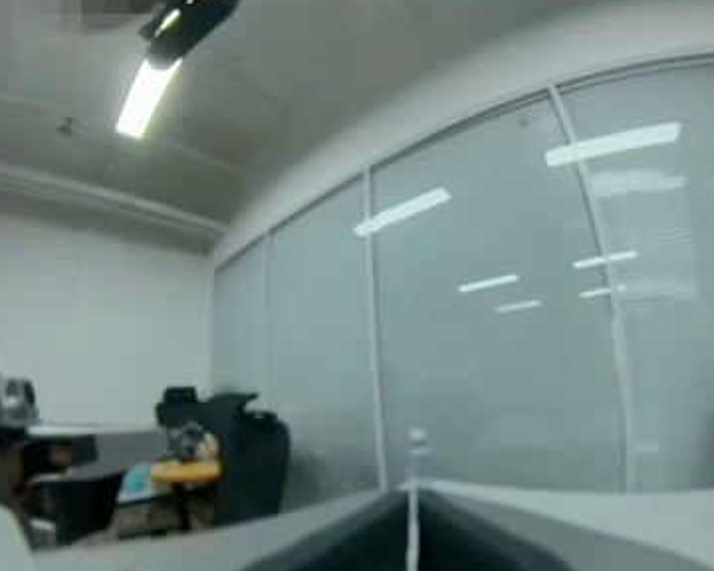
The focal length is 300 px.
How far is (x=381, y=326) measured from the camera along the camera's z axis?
1498mm

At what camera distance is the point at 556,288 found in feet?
3.155

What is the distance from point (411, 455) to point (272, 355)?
1.695m

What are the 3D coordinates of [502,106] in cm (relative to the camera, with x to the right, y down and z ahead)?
(66.4, -91.3, 129.5)

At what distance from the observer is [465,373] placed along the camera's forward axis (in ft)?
3.718

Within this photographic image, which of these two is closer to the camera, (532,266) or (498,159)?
(532,266)

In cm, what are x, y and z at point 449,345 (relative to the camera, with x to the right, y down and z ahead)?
(39.5, 25.4, 121.6)

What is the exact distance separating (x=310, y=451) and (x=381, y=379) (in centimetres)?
74.7

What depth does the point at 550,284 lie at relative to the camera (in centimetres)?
98.2

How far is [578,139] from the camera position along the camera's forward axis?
1.019 metres

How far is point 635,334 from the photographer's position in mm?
726

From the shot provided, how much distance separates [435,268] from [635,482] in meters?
1.190

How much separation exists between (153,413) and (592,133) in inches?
151.51

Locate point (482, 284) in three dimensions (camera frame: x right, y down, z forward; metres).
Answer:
(0.520, -0.017, 1.176)

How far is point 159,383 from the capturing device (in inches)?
106.30

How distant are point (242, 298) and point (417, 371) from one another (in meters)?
1.889

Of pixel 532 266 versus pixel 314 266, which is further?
pixel 314 266

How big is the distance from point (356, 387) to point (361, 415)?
152 millimetres

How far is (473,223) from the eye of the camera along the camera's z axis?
1.275 m

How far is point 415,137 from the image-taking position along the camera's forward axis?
1.607m

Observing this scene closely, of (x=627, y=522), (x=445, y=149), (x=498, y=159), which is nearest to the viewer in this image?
(x=627, y=522)

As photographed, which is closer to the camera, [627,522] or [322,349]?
[627,522]

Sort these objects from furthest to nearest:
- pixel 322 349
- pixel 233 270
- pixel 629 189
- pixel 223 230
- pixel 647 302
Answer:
1. pixel 223 230
2. pixel 233 270
3. pixel 322 349
4. pixel 629 189
5. pixel 647 302
